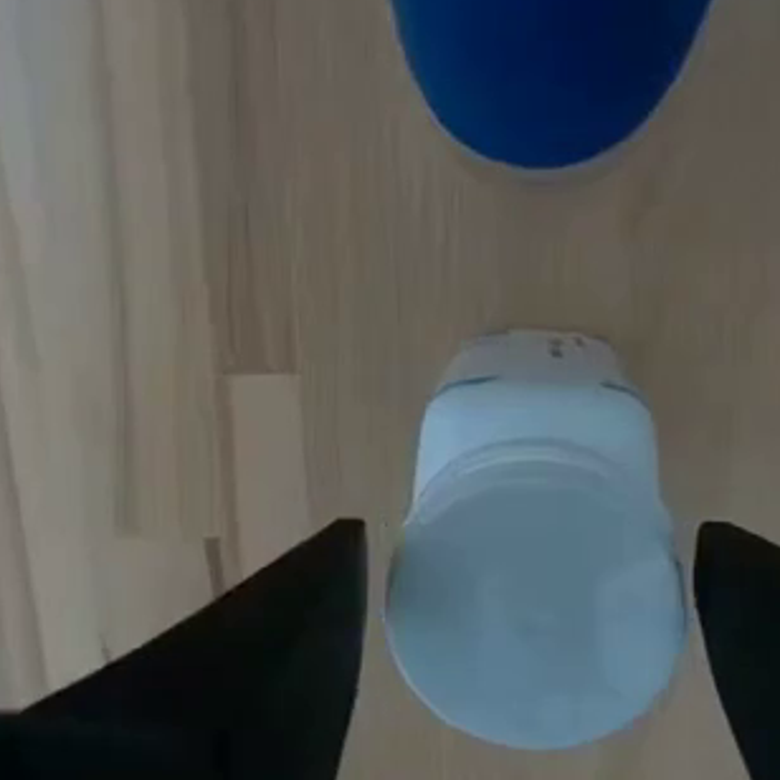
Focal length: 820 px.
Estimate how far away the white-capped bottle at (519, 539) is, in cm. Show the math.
Real size ≈ 3.4 cm
Opposite edges: (401, 539), (674, 539)
Apparent size = 674 − 401 = 273 px
Distance = focal length × real size / apparent size = 820 × 3.4 / 273 = 10.2 cm
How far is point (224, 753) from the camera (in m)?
0.057
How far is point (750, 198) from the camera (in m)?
0.166
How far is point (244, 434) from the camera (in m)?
0.235
